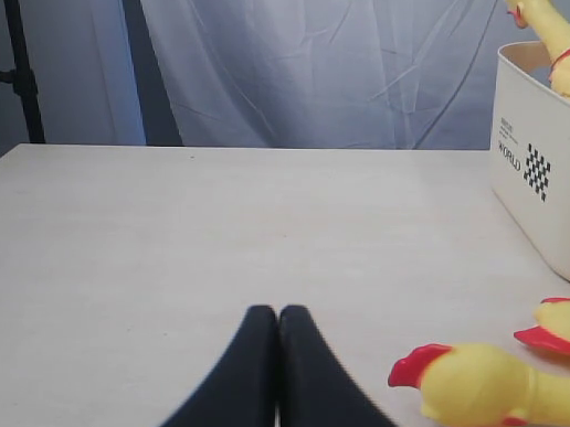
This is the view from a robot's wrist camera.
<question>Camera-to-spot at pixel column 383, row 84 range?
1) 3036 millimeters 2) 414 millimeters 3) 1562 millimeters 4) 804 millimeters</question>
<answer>4</answer>
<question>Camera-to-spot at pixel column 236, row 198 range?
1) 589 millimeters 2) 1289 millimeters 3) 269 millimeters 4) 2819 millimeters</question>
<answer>1</answer>
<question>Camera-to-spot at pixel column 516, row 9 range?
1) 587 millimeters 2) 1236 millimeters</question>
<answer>1</answer>
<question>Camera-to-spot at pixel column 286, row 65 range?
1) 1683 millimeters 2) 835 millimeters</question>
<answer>2</answer>
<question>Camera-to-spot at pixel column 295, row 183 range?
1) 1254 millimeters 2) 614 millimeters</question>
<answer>2</answer>
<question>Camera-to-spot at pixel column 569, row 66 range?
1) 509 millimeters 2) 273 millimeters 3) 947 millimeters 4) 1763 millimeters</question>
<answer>1</answer>
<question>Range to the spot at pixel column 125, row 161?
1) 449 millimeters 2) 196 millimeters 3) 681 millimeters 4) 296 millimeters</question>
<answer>3</answer>
